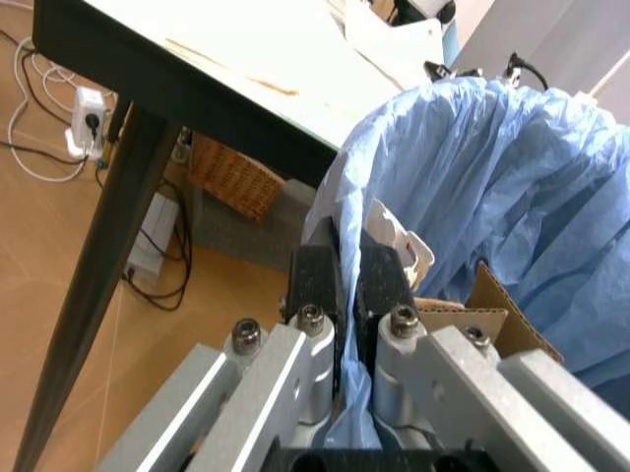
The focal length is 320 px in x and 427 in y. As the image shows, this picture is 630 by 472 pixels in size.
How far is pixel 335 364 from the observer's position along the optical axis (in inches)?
3.67

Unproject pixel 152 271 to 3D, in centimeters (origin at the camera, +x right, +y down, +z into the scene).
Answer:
(-46.8, 7.6, 92.4)

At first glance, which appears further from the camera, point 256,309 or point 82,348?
point 256,309

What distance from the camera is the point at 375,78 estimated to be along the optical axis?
0.52 meters

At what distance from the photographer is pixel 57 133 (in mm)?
999

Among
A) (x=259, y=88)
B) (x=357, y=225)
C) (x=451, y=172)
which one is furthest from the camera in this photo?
(x=259, y=88)

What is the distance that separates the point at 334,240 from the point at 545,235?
0.19 meters

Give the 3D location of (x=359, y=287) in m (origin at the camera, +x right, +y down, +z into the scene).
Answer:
(0.016, 0.013, 0.106)

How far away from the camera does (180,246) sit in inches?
41.93

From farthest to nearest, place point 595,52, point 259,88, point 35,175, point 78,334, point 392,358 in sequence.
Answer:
point 595,52
point 35,175
point 78,334
point 259,88
point 392,358

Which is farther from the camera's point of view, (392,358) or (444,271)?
(444,271)

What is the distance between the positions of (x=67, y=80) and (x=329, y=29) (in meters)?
1.11

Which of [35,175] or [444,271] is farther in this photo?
[35,175]

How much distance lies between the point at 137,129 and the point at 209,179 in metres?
0.78

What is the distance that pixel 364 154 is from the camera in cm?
13.7

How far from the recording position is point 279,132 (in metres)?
0.26

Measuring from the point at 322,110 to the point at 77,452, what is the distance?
74.2cm

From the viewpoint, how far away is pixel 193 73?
0.720ft

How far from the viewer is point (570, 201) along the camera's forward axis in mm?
210

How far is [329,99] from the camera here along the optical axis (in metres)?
0.33

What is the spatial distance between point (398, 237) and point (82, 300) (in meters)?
0.38

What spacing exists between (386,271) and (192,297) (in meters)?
0.99

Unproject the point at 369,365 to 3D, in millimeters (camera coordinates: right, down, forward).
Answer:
(18, 30, 99)
